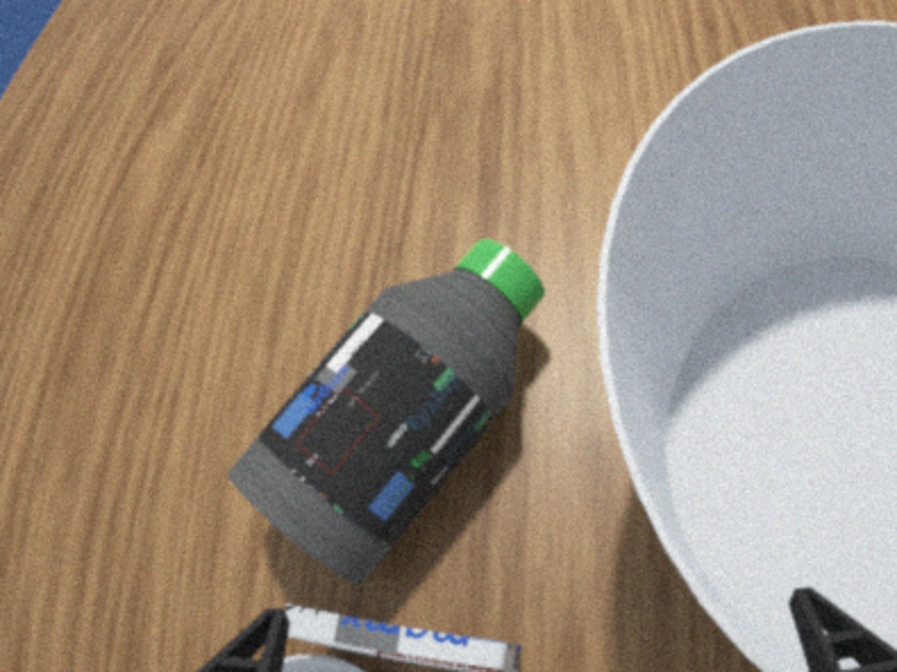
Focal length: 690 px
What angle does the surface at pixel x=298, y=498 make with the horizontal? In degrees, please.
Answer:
16 deg
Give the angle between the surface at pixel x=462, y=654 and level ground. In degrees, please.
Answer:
1 deg
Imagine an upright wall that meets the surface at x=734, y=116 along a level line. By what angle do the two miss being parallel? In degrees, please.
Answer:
10 deg
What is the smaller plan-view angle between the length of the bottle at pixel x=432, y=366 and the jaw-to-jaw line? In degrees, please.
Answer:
51 deg
